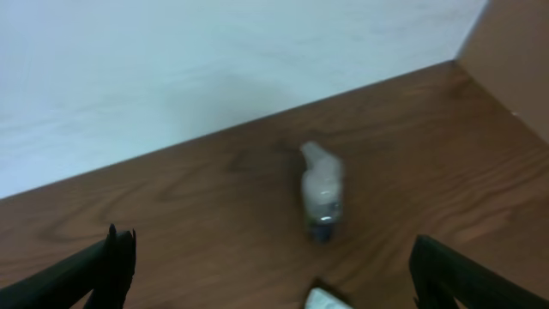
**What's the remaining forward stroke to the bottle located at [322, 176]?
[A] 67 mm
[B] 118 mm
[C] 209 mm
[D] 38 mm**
C

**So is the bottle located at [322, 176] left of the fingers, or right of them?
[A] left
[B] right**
B

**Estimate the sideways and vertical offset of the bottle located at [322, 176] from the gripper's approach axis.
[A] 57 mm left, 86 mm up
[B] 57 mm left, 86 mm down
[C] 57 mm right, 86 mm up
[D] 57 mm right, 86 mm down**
D

